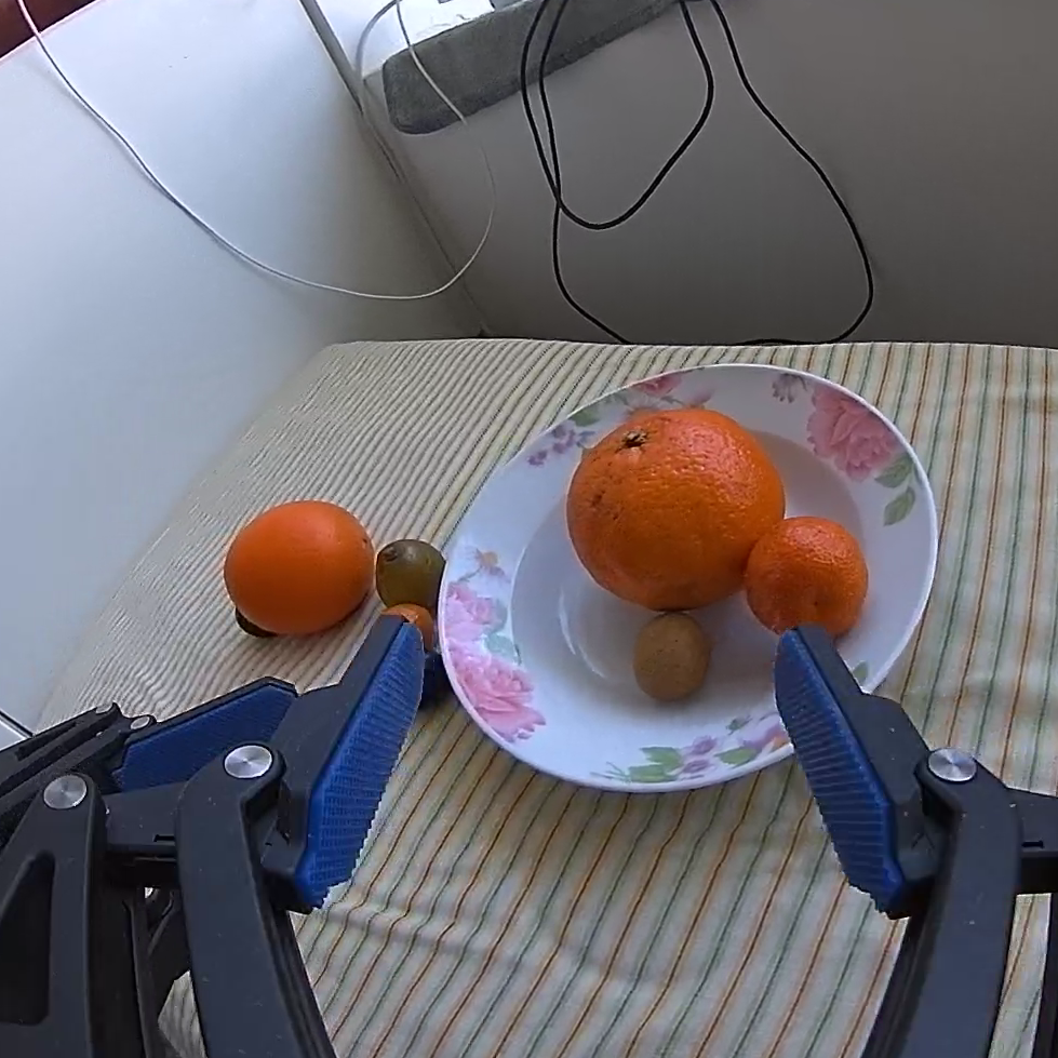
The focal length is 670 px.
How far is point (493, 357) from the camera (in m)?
0.421
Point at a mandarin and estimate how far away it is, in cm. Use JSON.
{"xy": [806, 576], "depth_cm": 17.7}
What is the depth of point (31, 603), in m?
0.367
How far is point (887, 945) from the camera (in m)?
0.132
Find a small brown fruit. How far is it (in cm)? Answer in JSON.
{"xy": [671, 655], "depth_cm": 20.3}
